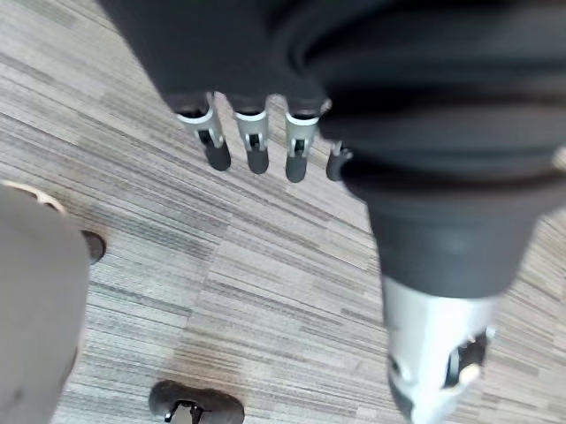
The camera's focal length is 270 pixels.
Need to know the nearer one: the spot at pixel [523, 386] or the spot at pixel [172, 382].
the spot at pixel [172, 382]
What distance separates the spot at pixel [11, 86] from the spot at pixel [252, 272], in centimeters?
52.4 cm
Measured from the camera, is the spot at pixel [527, 178] farther than the spot at pixel [11, 86]? Return a boolean.
false
What depth does the camera see the spot at pixel [443, 191] at, in centimeters?
6.7 cm
Which lies at a shorter distance from the camera: the spot at pixel [436, 207] or the spot at pixel [252, 272]?
the spot at pixel [436, 207]
distance from the spot at pixel [436, 207] to the spot at pixel [443, 191], in centimeters?
0.5 cm
Say how far the spot at pixel [172, 382] is from the spot at pixel [523, 386]. Give it in centimeters.
110.8 cm
